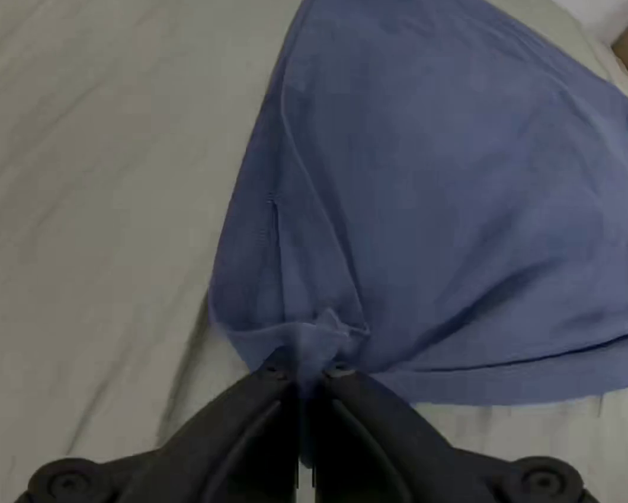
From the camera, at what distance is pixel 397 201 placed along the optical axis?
0.574 feet

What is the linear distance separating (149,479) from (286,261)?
0.106 metres

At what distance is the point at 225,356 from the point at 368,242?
0.281ft

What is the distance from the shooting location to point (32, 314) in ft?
0.330

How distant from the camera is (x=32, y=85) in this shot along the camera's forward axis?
0.131m

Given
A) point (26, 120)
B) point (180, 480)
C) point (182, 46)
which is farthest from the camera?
point (182, 46)

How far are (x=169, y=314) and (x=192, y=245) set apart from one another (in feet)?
0.095

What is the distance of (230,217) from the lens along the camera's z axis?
0.140 metres

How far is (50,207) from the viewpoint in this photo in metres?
0.116

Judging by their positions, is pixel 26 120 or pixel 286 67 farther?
pixel 286 67

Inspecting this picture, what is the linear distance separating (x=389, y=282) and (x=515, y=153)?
6.19 inches

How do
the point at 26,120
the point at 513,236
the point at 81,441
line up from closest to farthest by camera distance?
1. the point at 81,441
2. the point at 26,120
3. the point at 513,236

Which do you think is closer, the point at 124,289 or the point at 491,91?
the point at 124,289

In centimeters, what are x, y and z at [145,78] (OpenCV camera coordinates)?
(-9.3, -9.3, 15.2)

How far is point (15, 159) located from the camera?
0.383ft

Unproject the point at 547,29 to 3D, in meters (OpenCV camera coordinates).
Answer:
(0.407, -0.360, 0.396)

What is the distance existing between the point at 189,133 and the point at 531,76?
0.343m

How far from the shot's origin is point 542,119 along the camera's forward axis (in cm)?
25.1

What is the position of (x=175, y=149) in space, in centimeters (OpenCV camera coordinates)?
(-6.5, -4.7, 14.3)

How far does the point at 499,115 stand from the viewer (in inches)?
9.03

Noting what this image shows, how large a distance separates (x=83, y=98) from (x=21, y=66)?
0.220 ft

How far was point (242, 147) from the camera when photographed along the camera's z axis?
0.501ft

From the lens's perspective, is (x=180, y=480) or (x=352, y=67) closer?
(x=180, y=480)
